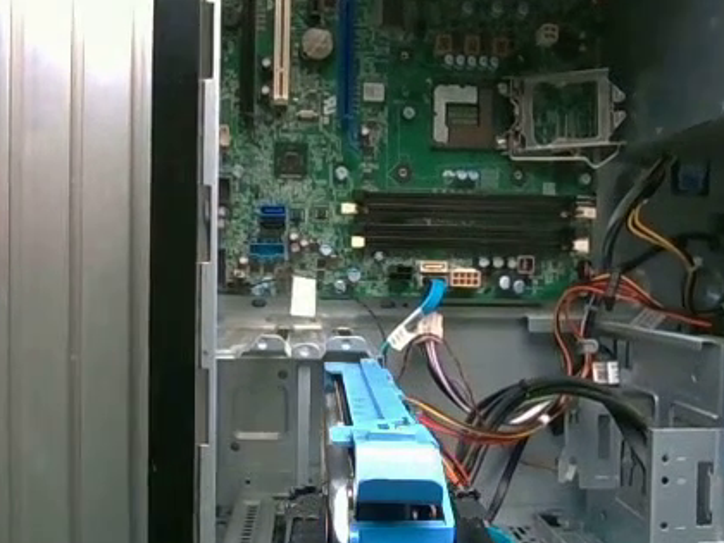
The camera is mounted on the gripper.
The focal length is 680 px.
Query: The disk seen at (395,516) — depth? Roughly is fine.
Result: 14 cm
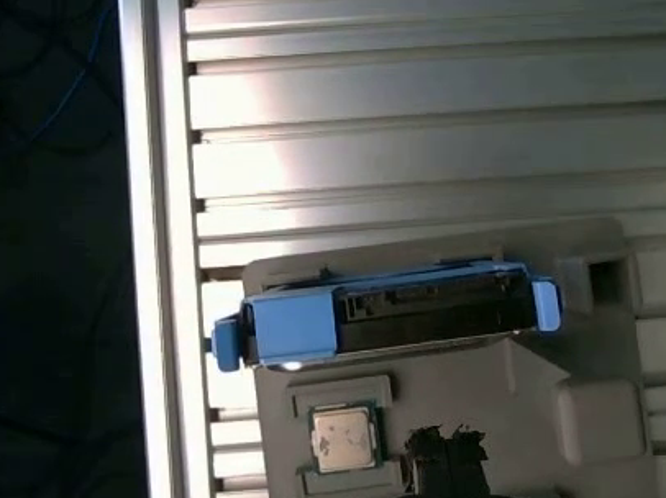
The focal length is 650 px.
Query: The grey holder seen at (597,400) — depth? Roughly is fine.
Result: 22 cm
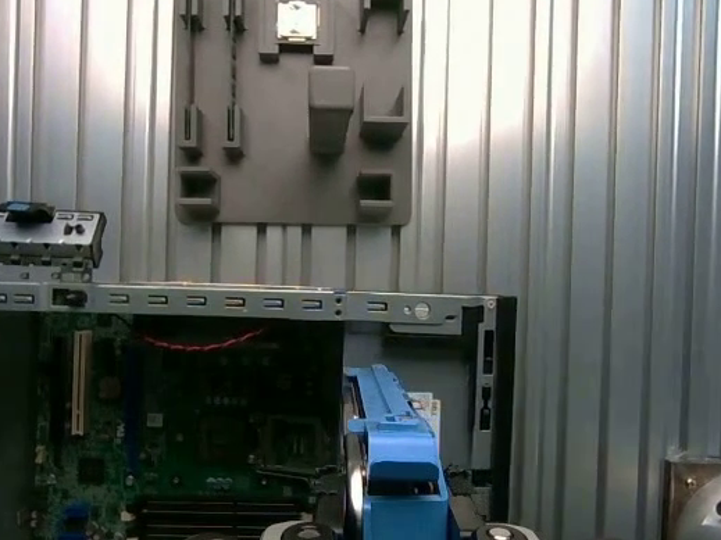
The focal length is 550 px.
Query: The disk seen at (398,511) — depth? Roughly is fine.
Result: 13 cm
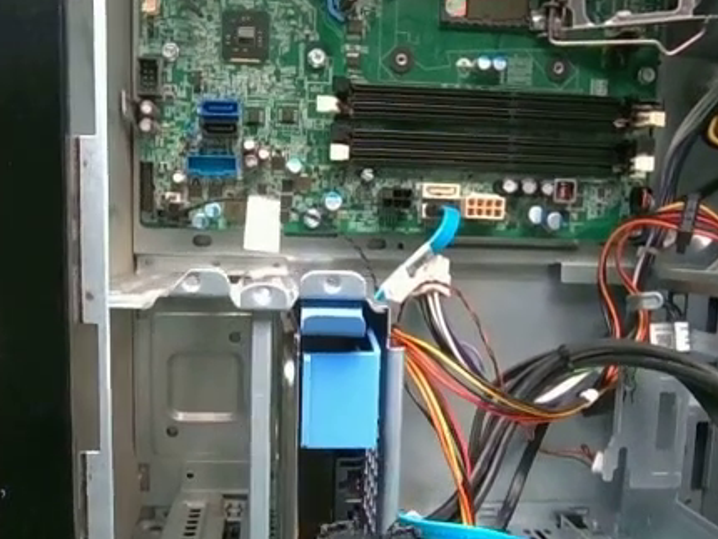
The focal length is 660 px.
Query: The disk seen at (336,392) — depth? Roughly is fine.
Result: 18 cm
